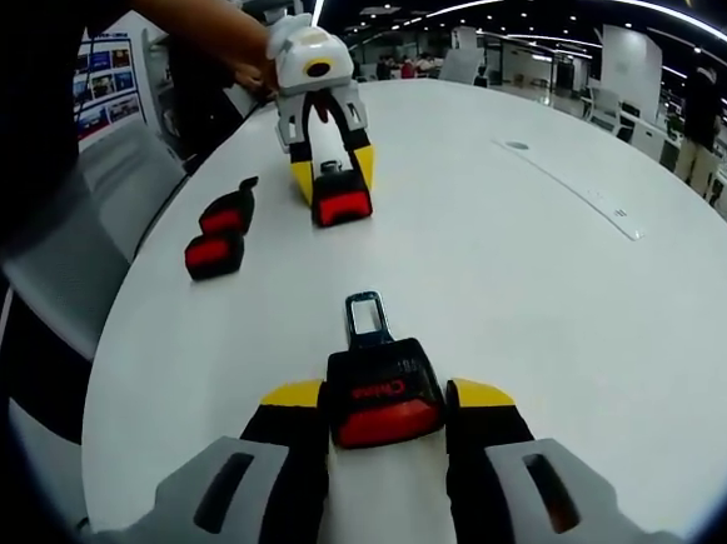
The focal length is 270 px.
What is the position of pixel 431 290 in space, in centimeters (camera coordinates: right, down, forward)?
(4.4, 1.2, 16.9)

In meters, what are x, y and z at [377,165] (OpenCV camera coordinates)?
(0.017, -0.140, 0.330)

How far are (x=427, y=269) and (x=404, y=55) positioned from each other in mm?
7092

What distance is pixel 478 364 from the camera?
0.128 metres

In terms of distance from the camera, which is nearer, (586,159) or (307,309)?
(307,309)

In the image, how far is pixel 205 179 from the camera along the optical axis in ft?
1.415

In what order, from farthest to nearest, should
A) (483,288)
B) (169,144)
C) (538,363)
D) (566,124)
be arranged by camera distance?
(169,144) → (566,124) → (483,288) → (538,363)

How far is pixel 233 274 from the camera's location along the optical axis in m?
0.210

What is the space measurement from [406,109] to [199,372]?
72.2cm

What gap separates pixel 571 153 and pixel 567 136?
16.1 cm

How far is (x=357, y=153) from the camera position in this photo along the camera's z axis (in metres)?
0.254

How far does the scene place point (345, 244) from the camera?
0.709 feet

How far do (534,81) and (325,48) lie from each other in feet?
22.090

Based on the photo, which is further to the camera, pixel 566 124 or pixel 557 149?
pixel 566 124

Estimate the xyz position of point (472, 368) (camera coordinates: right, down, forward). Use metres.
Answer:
(0.058, 0.052, 0.127)

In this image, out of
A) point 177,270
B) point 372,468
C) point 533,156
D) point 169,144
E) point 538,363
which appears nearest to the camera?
point 372,468

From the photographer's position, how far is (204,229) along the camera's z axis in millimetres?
232

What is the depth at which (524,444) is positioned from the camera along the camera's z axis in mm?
52

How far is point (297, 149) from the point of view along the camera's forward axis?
0.244 metres

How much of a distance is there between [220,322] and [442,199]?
0.226 metres

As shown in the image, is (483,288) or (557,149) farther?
(557,149)

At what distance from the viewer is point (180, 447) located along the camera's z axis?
0.105 m

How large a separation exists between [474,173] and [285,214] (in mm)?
226
